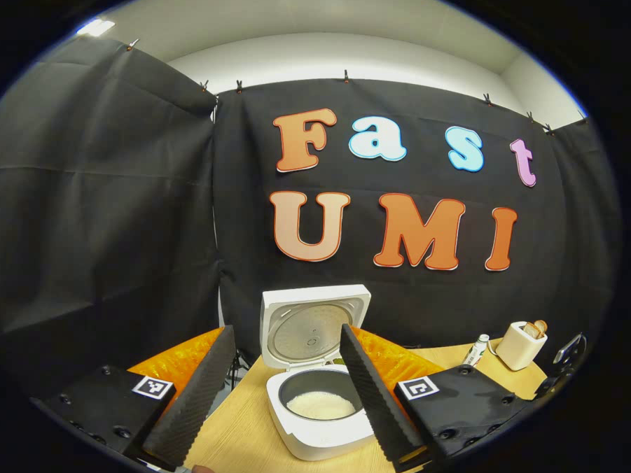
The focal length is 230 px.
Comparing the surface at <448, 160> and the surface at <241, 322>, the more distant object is the surface at <241, 322>.
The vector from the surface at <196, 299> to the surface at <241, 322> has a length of 30 centimeters.
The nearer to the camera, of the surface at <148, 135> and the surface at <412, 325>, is the surface at <148, 135>.
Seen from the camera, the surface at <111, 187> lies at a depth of 45 centimeters.
